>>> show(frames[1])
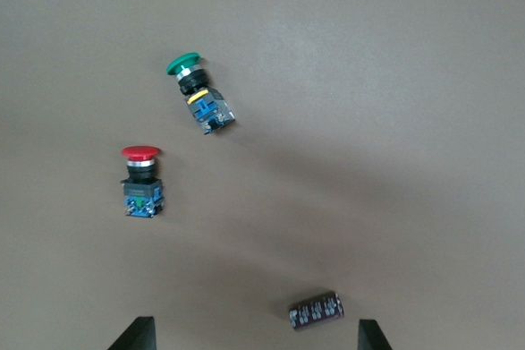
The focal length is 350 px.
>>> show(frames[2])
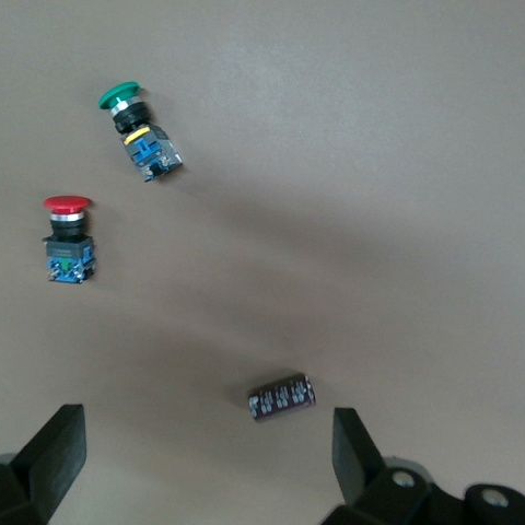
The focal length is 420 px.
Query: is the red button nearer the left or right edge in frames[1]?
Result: Left
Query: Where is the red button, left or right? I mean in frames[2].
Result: Left
